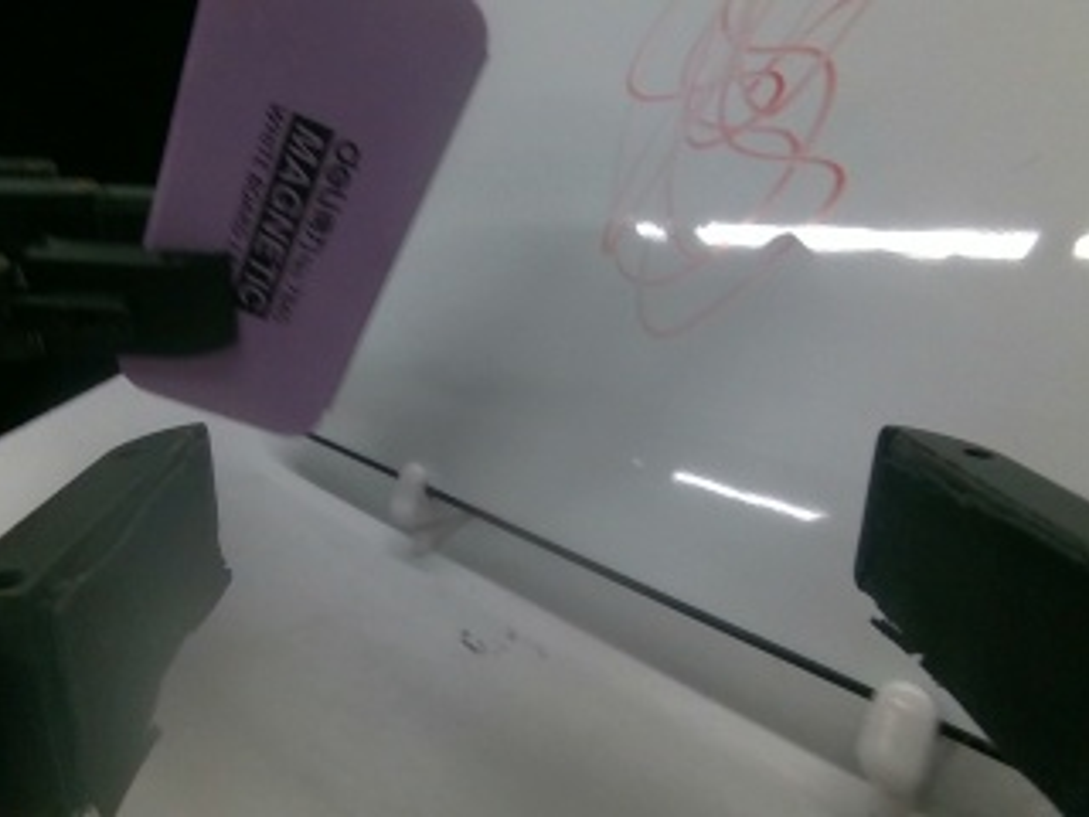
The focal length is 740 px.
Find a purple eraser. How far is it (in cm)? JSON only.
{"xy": [328, 86], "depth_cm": 14.2}
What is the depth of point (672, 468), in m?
0.209
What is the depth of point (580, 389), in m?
0.233
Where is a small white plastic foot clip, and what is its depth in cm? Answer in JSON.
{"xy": [423, 519], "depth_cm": 27.7}
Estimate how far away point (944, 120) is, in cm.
17.3
